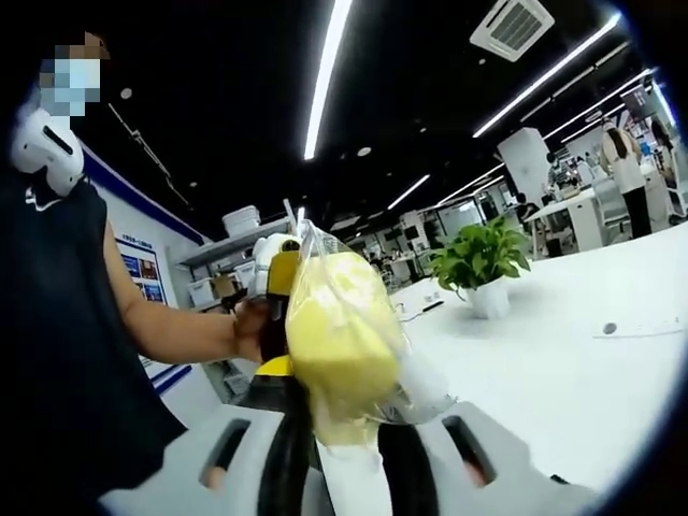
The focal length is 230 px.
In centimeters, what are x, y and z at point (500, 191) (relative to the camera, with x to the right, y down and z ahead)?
(378.7, -151.8, 445.5)

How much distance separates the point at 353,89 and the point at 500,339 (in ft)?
8.54

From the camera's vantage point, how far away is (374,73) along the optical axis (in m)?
1.85

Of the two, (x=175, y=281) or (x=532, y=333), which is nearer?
(x=532, y=333)

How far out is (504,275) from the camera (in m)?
0.58

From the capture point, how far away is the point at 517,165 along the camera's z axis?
3.71 meters

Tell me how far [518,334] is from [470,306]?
1.225 ft

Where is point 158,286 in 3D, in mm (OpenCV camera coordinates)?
(-1937, 339, 1738)

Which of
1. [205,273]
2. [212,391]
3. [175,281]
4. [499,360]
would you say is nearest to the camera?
[499,360]

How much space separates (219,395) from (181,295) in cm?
129.5

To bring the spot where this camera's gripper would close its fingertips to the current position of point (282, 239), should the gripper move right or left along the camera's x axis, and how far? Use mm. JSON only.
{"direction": "left", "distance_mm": 87}

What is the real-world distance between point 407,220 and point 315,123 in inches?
158.91

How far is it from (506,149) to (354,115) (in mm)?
3895

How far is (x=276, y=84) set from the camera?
5.313 ft

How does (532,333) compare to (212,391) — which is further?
(212,391)

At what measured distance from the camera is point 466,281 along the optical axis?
64.8cm

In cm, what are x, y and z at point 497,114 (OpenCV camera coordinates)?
(257.3, -236.8, 265.1)

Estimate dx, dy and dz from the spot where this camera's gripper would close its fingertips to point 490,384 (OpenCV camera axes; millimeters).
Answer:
(291, 216, 213)

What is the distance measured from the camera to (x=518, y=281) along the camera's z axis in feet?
2.53

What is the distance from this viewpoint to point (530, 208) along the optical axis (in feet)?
10.13

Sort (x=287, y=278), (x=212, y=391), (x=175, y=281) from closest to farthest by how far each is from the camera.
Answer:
(x=287, y=278), (x=212, y=391), (x=175, y=281)

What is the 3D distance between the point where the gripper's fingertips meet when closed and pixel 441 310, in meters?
0.96

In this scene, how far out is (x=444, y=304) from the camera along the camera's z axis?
1.01m

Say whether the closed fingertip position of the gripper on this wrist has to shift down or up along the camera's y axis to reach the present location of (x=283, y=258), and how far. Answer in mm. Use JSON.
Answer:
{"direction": "up", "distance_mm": 52}

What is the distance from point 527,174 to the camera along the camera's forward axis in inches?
139.84

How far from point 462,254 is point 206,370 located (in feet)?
9.19

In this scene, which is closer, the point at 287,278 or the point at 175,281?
the point at 287,278
